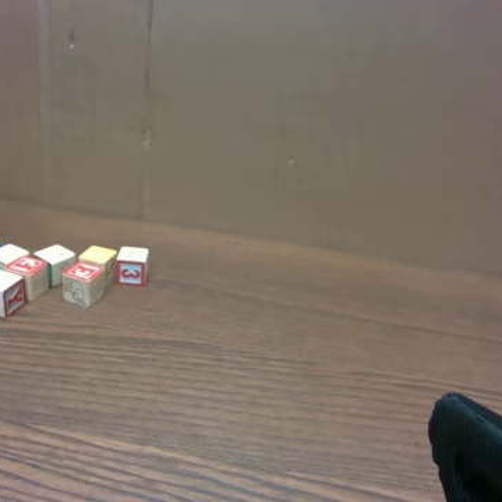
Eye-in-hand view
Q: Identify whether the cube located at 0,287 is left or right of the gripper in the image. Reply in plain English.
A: Left, as far as I can tell.
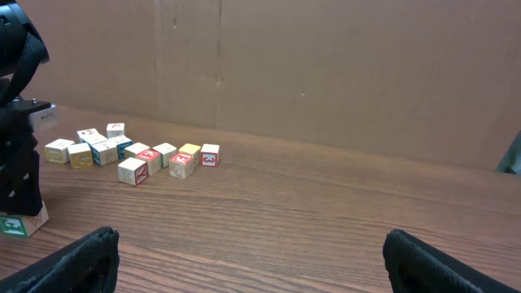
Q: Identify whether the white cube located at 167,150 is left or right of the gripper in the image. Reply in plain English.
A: Left, as far as I can tell.
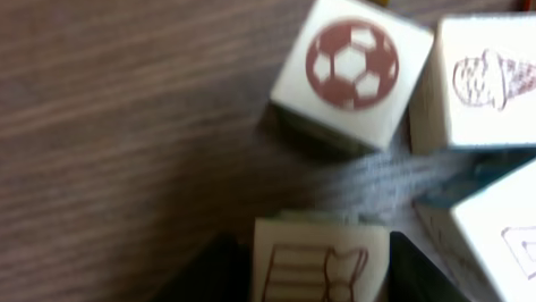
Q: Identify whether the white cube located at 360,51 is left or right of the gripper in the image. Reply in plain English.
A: Right, as far as I can tell.
